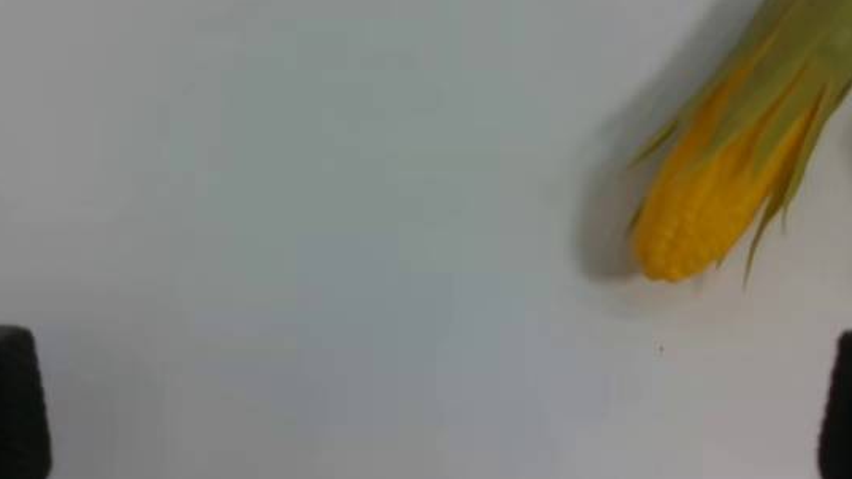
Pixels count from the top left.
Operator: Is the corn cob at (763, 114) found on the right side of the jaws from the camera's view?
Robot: Yes
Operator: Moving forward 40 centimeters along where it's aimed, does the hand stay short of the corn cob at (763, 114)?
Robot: No
